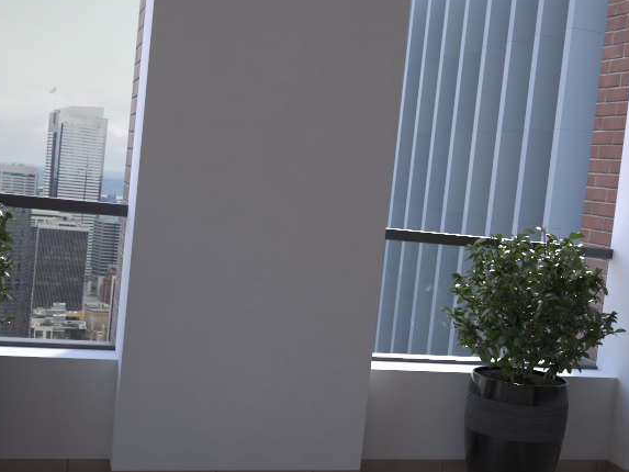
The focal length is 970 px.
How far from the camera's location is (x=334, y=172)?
12.9ft

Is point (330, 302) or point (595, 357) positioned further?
point (595, 357)

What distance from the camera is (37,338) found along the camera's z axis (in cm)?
403

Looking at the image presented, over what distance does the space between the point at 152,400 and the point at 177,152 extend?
96 cm

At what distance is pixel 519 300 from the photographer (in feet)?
12.7

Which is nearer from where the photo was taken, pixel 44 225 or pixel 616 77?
pixel 44 225

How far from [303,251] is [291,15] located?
926 millimetres

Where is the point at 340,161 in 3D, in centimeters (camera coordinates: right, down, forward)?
(11, -30, 393)

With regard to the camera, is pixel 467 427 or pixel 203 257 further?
pixel 467 427

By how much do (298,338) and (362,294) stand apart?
32 centimetres

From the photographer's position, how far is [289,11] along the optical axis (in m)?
3.82

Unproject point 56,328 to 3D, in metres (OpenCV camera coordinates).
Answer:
(-1.03, 0.38, 4.05)

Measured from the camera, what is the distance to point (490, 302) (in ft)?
12.9

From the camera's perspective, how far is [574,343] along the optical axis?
3768mm

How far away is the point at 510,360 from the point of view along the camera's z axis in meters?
3.95

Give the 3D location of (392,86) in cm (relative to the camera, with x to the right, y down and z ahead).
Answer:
(32, -61, 396)

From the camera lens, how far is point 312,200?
3.91 m

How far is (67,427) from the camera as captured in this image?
3901 millimetres

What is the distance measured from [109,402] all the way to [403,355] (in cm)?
132

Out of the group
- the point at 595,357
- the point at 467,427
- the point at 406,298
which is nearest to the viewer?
the point at 467,427

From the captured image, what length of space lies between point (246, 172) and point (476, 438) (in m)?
1.45

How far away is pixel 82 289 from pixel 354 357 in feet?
3.72

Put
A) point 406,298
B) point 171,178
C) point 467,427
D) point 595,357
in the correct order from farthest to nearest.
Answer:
point 595,357 > point 406,298 > point 467,427 > point 171,178
